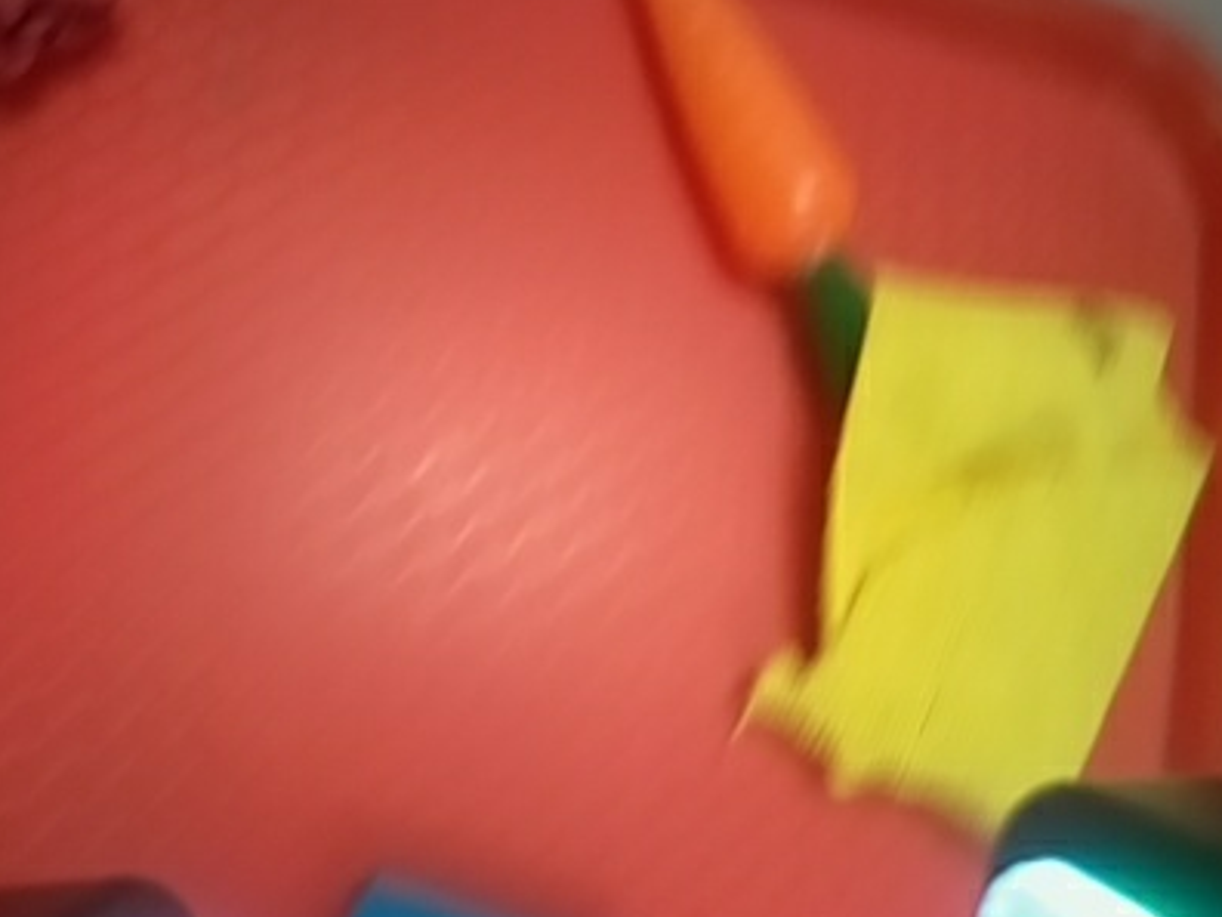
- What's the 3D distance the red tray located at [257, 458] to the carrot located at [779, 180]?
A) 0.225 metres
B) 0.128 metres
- B) 0.128 metres
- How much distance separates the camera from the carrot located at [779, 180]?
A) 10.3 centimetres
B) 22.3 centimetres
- B) 22.3 centimetres
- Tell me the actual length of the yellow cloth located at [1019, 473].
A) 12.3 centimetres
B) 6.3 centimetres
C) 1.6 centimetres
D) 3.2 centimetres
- A) 12.3 centimetres
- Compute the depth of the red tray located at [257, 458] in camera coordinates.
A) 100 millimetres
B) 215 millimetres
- B) 215 millimetres
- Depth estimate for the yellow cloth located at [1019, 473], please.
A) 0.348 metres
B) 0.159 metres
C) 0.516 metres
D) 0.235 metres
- D) 0.235 metres
